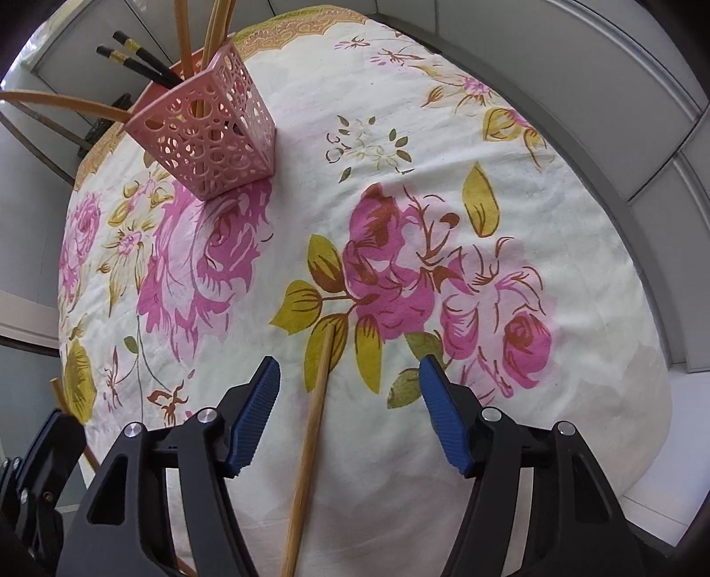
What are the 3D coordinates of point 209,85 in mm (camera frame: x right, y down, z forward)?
(-73, -109, 98)

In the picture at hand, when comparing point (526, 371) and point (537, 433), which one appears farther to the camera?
point (526, 371)

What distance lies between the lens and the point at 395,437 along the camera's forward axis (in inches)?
4.92

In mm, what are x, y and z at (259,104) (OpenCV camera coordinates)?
(-70, -147, 167)

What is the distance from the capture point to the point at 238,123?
130 millimetres

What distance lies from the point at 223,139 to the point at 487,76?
31.58 inches

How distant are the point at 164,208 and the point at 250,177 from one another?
10.2cm

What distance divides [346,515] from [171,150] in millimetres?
244

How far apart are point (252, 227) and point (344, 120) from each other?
112mm

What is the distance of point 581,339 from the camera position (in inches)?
4.48

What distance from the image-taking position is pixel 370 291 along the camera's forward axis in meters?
0.147

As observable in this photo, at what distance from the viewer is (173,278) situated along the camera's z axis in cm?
17.7

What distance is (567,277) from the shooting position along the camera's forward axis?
124mm

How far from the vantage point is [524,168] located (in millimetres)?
146

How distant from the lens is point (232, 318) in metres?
0.159

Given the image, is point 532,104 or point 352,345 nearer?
point 352,345

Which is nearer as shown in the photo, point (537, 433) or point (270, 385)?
point (537, 433)

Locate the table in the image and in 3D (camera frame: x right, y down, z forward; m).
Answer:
(488, 155), at (0.095, -0.094, 0.153)
